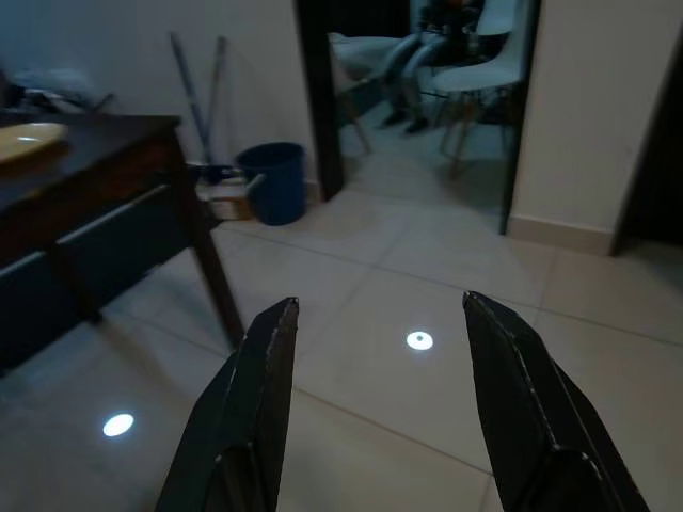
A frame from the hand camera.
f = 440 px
Looking through the camera, point 197,411 is about 7.7 centimetres away.
The distance between the lens and point 387,447 is 91.9 centimetres.
Point 228,297 sits 101.6 centimetres from the camera.
Point 424,468 has a depth from the camera of 87.6 centimetres.
The camera sees point 522,365 at a depth of 7.8 centimetres.
Point 378,463 sits 89.5 centimetres from the camera.
